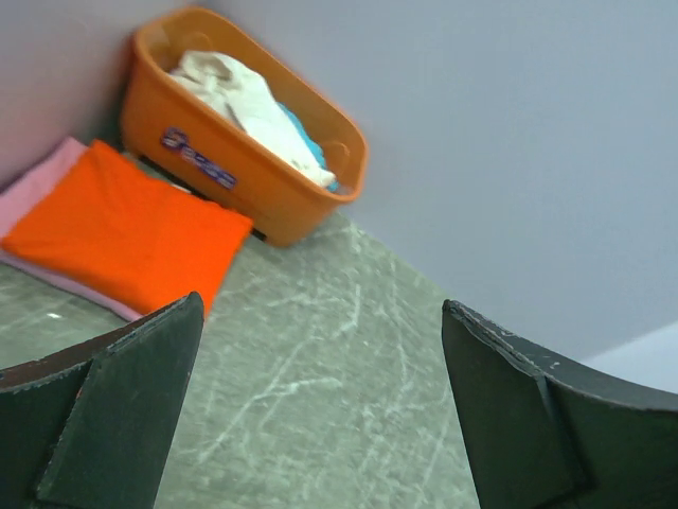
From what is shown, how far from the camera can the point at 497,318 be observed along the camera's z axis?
1.05 m

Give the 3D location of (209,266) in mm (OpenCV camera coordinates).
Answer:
(-171, 13, 553)

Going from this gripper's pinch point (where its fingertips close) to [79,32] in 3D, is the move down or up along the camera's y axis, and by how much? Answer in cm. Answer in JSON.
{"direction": "up", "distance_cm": 25.6}

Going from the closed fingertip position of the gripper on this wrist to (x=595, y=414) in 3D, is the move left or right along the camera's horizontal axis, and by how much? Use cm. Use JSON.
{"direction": "right", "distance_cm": 4.4}

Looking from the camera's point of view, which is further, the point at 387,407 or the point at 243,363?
the point at 387,407

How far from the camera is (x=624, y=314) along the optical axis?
0.97 m

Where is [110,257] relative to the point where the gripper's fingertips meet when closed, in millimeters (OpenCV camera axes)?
(-255, -18, 324)

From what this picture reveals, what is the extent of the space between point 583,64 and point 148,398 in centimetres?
80.0

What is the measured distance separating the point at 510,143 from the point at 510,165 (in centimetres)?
4.6

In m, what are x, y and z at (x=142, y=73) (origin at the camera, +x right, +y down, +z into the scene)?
(-0.258, -0.242, 0.542)

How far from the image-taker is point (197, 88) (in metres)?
0.65

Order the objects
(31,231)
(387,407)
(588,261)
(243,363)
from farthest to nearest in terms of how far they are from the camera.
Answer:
(588,261), (387,407), (243,363), (31,231)

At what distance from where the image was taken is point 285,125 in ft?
2.23

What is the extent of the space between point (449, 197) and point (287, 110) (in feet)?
1.22

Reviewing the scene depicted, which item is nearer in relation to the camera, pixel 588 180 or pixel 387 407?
pixel 387 407

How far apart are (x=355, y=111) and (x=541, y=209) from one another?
0.43 m

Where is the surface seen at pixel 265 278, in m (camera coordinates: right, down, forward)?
(-0.117, 0.034, 0.673)

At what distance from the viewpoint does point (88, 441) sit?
0.269 feet

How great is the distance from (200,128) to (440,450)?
2.094ft

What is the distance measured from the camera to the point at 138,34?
536mm

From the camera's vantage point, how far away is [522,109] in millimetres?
731

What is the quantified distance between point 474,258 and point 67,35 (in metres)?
0.82

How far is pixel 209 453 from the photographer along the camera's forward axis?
471 mm

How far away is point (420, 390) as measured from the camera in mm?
756

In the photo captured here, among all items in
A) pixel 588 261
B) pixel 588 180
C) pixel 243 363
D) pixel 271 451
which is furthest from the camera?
pixel 588 261

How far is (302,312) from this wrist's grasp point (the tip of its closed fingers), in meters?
0.54

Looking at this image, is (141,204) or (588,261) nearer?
(141,204)
